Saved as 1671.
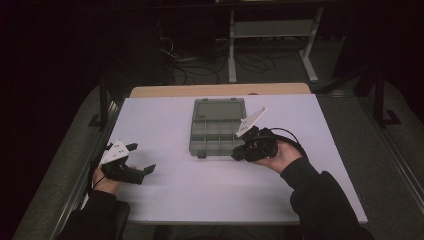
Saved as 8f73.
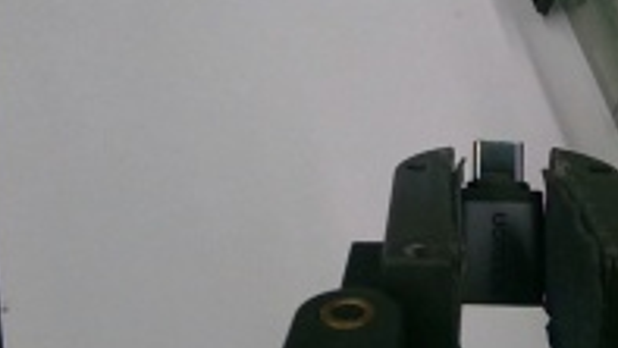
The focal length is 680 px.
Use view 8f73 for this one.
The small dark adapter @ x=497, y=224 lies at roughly 0.097 metres from the camera.
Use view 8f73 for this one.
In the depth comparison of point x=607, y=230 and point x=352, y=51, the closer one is point x=607, y=230.
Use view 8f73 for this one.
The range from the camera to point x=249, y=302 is 0.222 metres.
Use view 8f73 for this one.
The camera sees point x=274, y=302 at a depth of 0.221 metres.
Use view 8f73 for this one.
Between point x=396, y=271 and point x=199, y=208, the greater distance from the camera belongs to point x=199, y=208.
